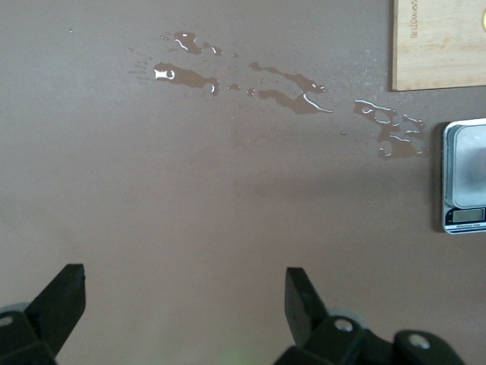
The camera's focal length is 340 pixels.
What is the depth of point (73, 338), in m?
0.680
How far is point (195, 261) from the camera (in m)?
0.647
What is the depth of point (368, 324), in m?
0.665
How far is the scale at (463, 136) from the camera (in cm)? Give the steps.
True span ≈ 20.3 cm
Edges: (464, 121), (464, 233)
Span in the image = 233 − 121 = 112 px
Distance from the camera = focal length × true span ÷ span in the image = 340 × 20.3 ÷ 112 = 61.6 cm
